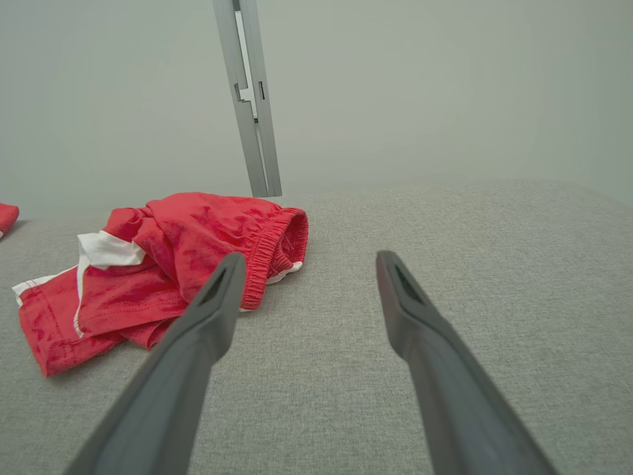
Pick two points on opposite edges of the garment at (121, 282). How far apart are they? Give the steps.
Physical span ≈ 28.0 cm
Edge pixels: (20, 320), (305, 214)
Apparent span = √((305 - 20)² + (320 - 214)²) = 304 px
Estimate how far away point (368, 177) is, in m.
0.78
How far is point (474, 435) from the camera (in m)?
0.06
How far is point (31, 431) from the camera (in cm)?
20.4
